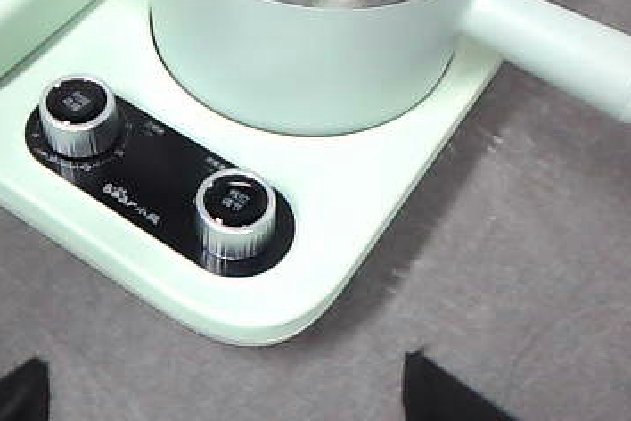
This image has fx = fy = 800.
(1) Would the steamer handle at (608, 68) need to be nudged right or left to be horizontally centred in the image?
Solution: left
(2) Does forward motion of 40 cm put the gripper's fingertips on the far side of the point level with the steamer handle? Write 1 for yes and 0 for no.
Solution: 1
